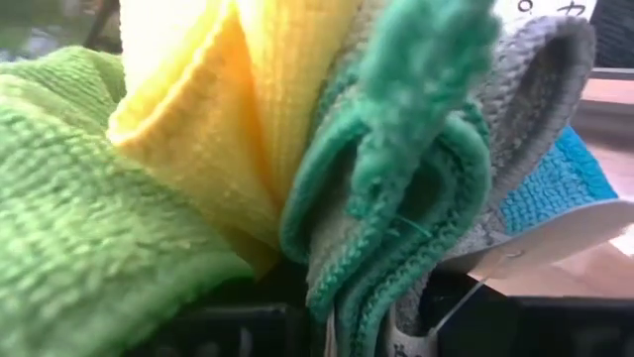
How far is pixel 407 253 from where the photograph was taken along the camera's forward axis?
6.3cm

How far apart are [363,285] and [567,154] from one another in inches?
4.24

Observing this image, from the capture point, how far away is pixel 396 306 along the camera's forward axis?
0.066 m

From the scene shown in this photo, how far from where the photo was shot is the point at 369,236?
6.0 cm

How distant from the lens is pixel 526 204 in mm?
121

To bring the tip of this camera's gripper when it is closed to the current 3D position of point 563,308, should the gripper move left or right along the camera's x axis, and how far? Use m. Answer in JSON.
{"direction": "right", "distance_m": 0.017}

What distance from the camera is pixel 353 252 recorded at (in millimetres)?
62

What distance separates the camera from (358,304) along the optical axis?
6.7 centimetres

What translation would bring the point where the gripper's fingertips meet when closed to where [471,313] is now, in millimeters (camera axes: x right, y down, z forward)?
(15, 4, -55)

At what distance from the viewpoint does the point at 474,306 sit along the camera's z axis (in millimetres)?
56

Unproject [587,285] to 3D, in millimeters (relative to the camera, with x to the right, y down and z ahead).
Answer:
(173, 67, 205)

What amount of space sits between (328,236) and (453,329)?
0.029 m

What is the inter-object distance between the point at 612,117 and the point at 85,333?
1.000ft

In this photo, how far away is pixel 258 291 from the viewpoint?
0.063 meters

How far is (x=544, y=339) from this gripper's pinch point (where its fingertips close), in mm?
73

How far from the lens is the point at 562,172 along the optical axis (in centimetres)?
12.2

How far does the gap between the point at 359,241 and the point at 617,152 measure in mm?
250

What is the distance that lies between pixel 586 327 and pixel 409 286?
31mm

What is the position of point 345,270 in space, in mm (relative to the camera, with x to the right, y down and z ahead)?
(5, 18, 63)

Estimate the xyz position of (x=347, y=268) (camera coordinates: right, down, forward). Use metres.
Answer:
(0.005, 0.017, 0.063)
